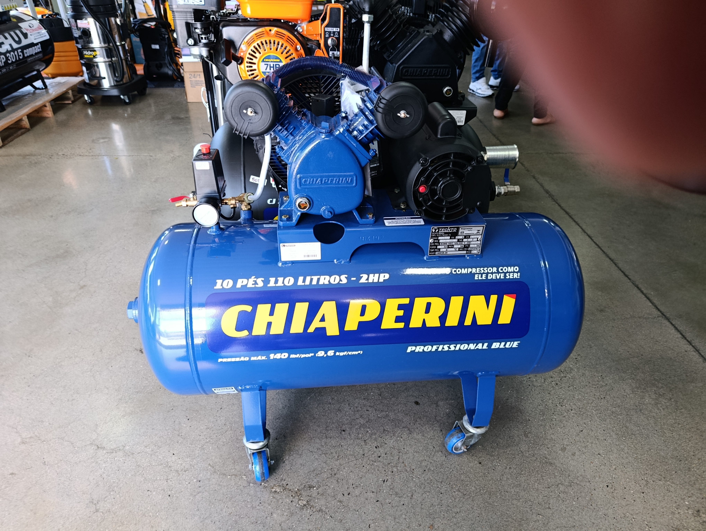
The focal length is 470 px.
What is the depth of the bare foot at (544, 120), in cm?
414.3
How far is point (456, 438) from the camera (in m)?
1.177
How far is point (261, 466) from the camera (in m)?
1.112
